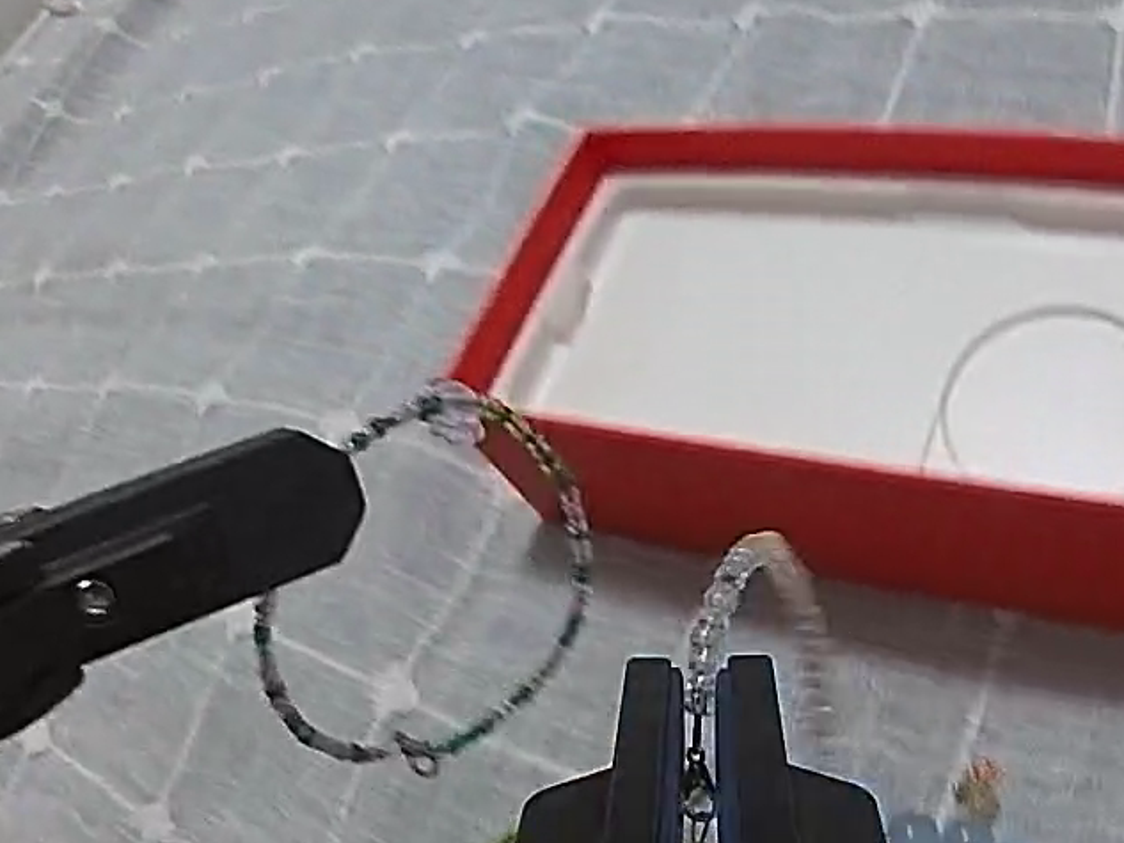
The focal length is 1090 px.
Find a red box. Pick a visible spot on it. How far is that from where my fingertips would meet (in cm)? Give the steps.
Where the fingertips would meet: at (713, 711), depth ≈ 12.9 cm
Red box: at (908, 228), depth ≈ 26.1 cm
Ahead = object depth − fingertip depth = 26.1 − 12.9 = 13.2 cm
Right of the fingertips ≈ 4.9 cm
Down from the fingertips ≈ -8.1 cm
Total distance = √(ahead² + right² + down²) = √(13.2² + 4.9² + (-8.1)²) = 16.2 cm
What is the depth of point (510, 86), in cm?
43.4
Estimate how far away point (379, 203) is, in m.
0.418
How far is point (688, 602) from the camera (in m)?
0.267
